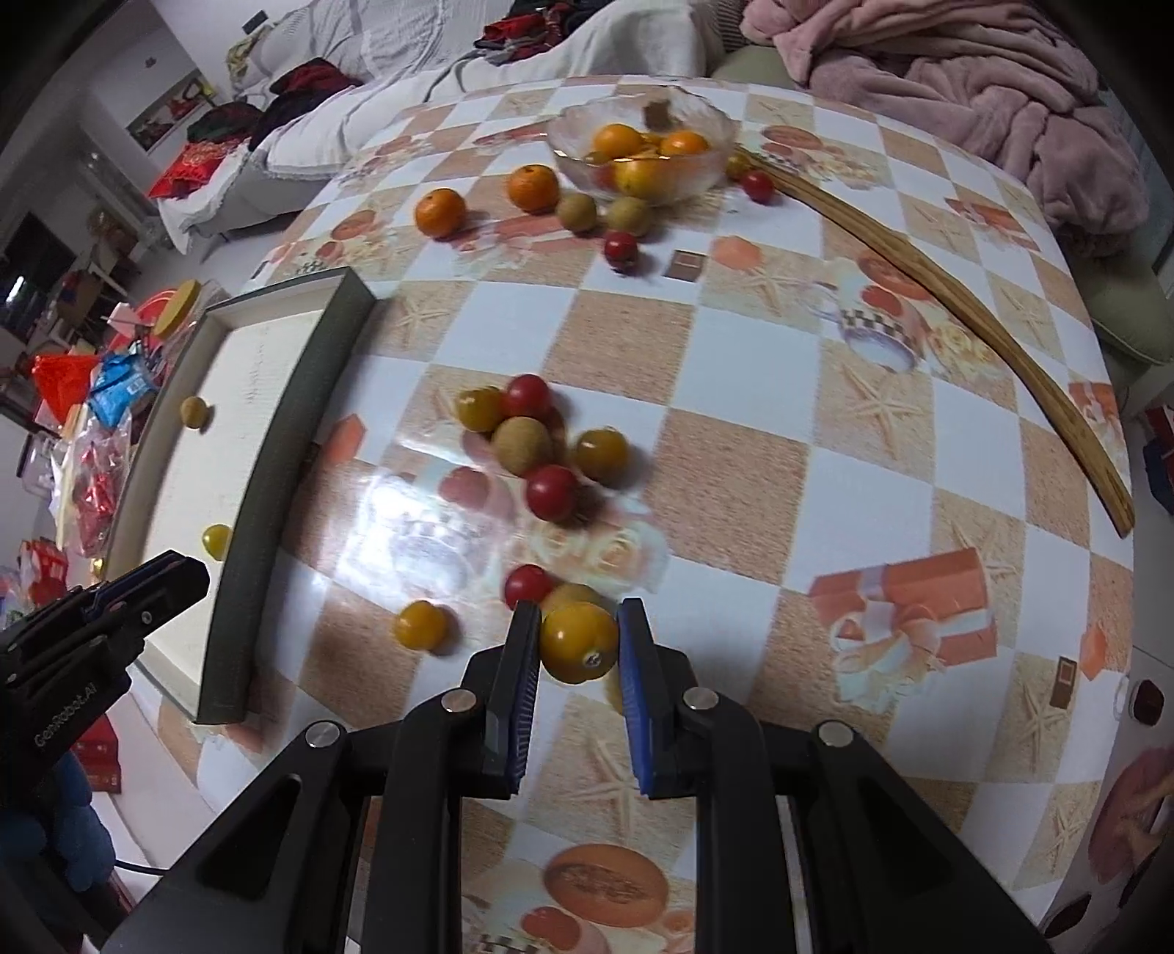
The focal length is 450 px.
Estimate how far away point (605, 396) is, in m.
0.203
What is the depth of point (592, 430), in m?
0.180
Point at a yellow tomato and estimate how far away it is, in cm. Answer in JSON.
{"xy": [580, 634], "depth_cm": 10.5}
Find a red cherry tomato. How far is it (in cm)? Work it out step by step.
Location: (527, 395)
Opposite edges: (502, 396), (551, 396)
Span in the image = 551 - 502 = 49 px
Actual span ≈ 2.1 cm
Depth = focal length × actual span / span in the image = 450 × 2.1 / 49 = 19.3 cm
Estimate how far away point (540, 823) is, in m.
0.149
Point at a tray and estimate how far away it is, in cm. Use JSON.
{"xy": [266, 356], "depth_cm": 27.2}
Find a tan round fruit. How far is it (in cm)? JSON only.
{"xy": [629, 213], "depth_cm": 21.7}
